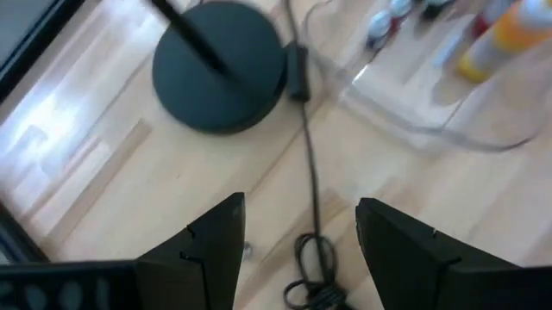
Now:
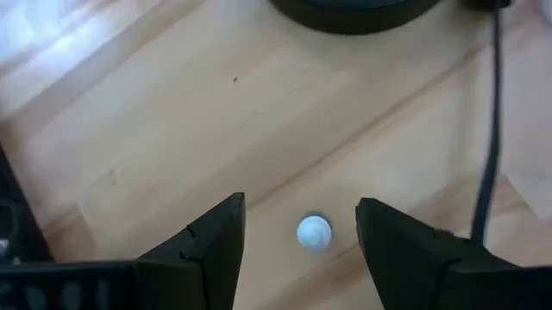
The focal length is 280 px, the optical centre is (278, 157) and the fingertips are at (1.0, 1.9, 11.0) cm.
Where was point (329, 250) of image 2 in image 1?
[254, 261]
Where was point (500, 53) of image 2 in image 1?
[308, 132]
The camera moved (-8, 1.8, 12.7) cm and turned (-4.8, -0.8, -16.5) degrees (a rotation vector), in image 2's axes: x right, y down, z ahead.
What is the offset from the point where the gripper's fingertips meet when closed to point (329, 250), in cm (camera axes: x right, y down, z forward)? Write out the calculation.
Same point in image 1: (254, 261)
Lens distortion: small
Without the rotation = (254, 261) rotated by (4.8, 0.8, 16.5) degrees = (234, 225)
Parallax in x = 234 − 329 = -95 px
Pixels from centre = 234 − 278 = -44 px
Depth = (focal length × move right − pixels from centre × move ahead) ÷ parallax = (280 × (-8) − (-44) × 12.7) ÷ (-95) = (-2240 − (-558.8)) ÷ (-95) = -1681.2 ÷ (-95) = 17.7 cm
Right of the camera = (x − centre x) × depth ÷ focal length = (329 − 278) × 17.7 ÷ 280 = 3.2 cm
Down from the camera = (y − centre y) × depth ÷ focal length = (250 − 157) × 17.7 ÷ 280 = 5.9 cm
Offset = (right, down, depth) − fingertips = (3.2, 5.9, 17.7) − (1.0, 1.9, 11.0) = (2.2, 4.0, 6.7) cm
If I closed now, would that point be between the fingertips? no
